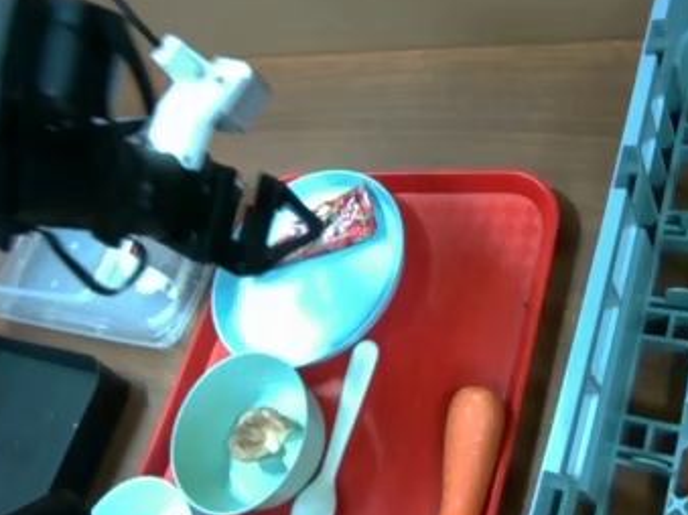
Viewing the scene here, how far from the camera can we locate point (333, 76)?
682 mm

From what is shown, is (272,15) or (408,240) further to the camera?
(272,15)

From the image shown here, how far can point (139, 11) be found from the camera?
0.775 metres

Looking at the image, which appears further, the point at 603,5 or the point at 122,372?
the point at 122,372

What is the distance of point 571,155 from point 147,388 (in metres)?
0.416

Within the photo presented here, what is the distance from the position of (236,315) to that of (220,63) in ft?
0.726

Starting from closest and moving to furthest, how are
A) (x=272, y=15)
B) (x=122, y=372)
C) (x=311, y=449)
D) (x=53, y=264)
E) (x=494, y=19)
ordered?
1. (x=311, y=449)
2. (x=494, y=19)
3. (x=122, y=372)
4. (x=272, y=15)
5. (x=53, y=264)

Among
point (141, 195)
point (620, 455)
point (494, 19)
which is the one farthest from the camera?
point (494, 19)

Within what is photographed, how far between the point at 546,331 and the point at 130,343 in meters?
0.398

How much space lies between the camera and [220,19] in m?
0.725

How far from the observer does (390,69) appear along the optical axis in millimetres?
645

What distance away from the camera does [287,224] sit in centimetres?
47.8

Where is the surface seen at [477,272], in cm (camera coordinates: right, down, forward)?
(10.1, 1.2, 48.4)

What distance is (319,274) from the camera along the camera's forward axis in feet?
1.821

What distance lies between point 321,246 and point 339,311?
0.215 feet

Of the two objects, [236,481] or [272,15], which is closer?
[236,481]

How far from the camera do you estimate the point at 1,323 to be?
2.524 feet

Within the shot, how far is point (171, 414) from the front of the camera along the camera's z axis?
1.854ft

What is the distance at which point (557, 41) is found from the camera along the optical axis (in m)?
0.555

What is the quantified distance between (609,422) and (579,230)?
0.155m

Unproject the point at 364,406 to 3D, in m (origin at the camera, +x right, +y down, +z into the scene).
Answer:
(0.016, 0.110, 0.480)

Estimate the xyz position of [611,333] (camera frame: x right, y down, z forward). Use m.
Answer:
(0.147, 0.042, 0.347)

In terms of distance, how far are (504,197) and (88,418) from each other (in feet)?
1.298
